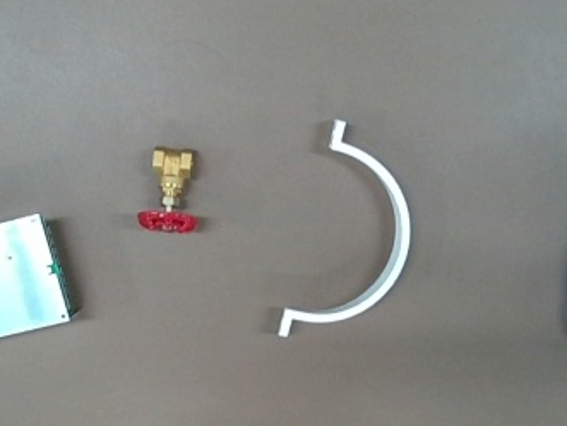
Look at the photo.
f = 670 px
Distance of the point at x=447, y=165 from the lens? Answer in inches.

24

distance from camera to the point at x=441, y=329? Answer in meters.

0.63

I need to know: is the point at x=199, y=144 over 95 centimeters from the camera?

Nope.

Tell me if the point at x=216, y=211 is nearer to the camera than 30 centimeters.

Nope.

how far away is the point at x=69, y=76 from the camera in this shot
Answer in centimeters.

59

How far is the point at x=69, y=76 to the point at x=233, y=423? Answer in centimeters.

36

